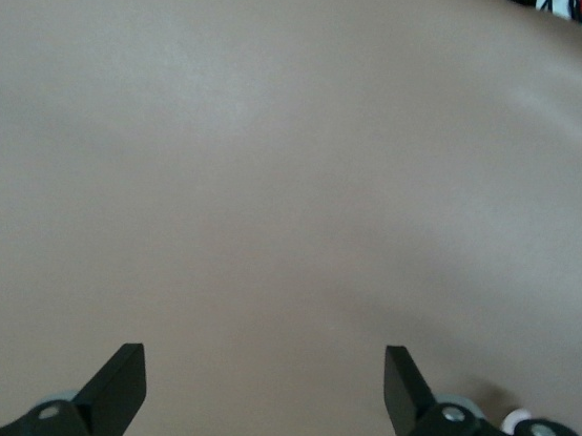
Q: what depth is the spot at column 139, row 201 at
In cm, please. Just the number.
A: 57.5
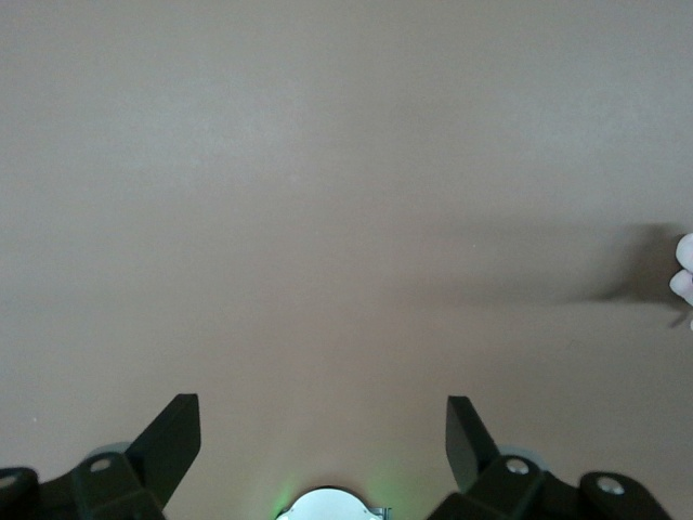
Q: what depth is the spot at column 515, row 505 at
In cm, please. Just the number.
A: 9.0
